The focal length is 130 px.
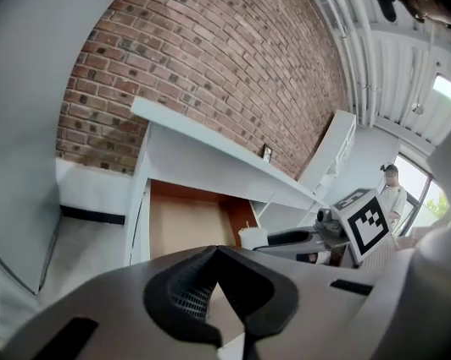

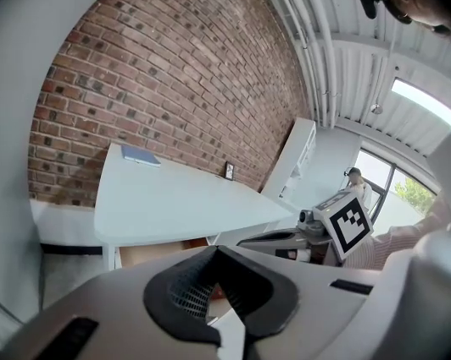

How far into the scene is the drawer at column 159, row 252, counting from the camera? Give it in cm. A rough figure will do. 35 centimetres
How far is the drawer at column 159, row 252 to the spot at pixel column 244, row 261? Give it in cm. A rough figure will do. 40 centimetres
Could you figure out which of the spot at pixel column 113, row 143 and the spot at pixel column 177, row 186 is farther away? the spot at pixel column 113, row 143
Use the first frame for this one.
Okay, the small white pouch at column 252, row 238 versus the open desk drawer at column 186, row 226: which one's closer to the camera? the small white pouch
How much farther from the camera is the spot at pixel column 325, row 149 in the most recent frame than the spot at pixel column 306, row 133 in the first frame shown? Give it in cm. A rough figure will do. 103 centimetres
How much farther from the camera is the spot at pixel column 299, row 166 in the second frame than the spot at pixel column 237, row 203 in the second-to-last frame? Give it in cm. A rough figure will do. 125 centimetres
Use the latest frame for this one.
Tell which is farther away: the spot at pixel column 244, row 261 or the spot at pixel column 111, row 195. the spot at pixel column 111, row 195
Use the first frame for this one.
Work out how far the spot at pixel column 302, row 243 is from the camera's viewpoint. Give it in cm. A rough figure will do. 15 centimetres
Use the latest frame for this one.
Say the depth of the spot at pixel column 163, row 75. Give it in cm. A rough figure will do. 50 centimetres
